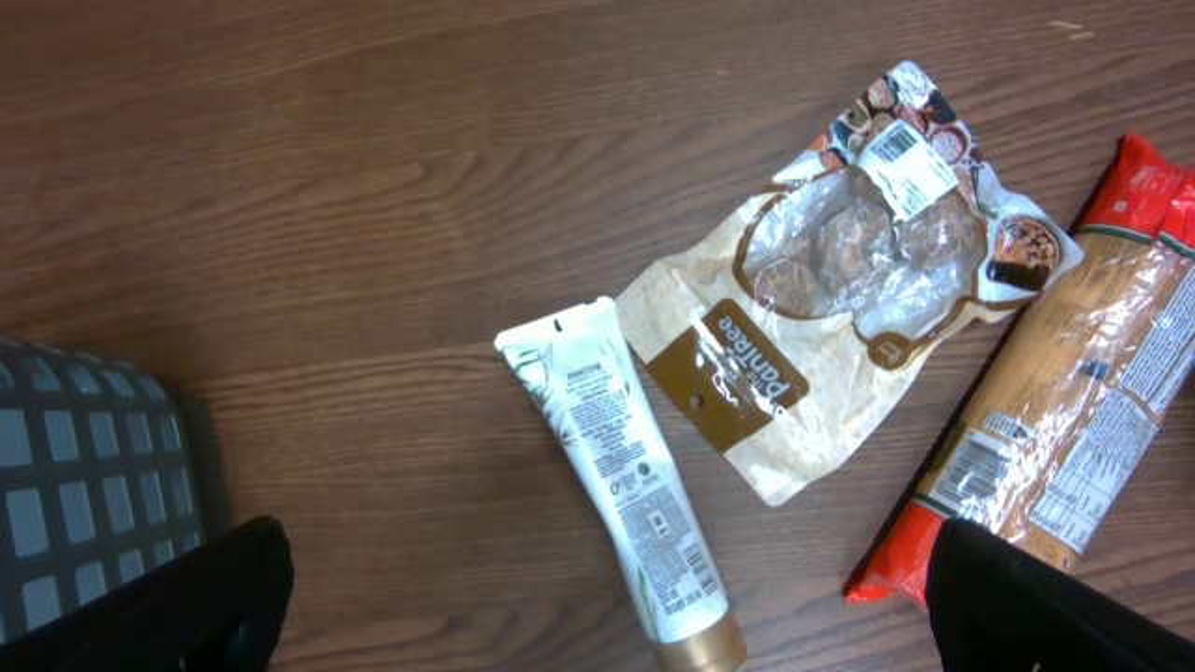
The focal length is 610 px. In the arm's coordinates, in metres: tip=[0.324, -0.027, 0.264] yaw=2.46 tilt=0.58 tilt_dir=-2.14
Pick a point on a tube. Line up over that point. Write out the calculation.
Tube: at (566, 353)
Going straight down, the gripper lands at: (630, 453)
Gap right in the image ≈ -0.036 m
Gap up in the image ≈ 0.056 m
Image right, in the arm's axes = (cos(yaw), sin(yaw)) = (cos(2.46), sin(2.46)) = (-0.777, 0.630)
Image up, in the arm's axes = (-sin(yaw), cos(yaw)) = (-0.630, -0.777)
Move = gap right · image right + gap up · image up = -0.036 · (-0.777, 0.630) + 0.056 · (-0.630, -0.777) = (-0.007, -0.066) m
Target = tip + move = (0.324, -0.027) + (-0.007, -0.066) = (0.317, -0.093) m
Length of the move = √((-0.007)² + (-0.066)²) = 0.066 m
Lined up already (within 0.02 m)? 0.066 ≥ 0.02, so no
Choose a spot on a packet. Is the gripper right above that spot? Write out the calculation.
Packet: at (787, 323)
Going straight down, the gripper lands at: (630, 453)
Gap right in the image ≈ 0.086 m
Gap up in the image ≈ 0.072 m
Image right, in the arm's axes = (cos(yaw), sin(yaw)) = (cos(2.46), sin(2.46)) = (-0.777, 0.630)
Image up, in the arm's axes = (-sin(yaw), cos(yaw)) = (-0.630, -0.777)
Move = gap right · image right + gap up · image up = 0.086 · (-0.777, 0.630) + 0.072 · (-0.630, -0.777) = (-0.112, -0.002) m
Target = tip + move = (0.324, -0.027) + (-0.112, -0.002) = (0.212, -0.029) m
Length of the move = √((-0.112)² + (-0.002)²) = 0.112 m
Lined up (within 0.02 m)? 0.112 ≥ 0.02, so no
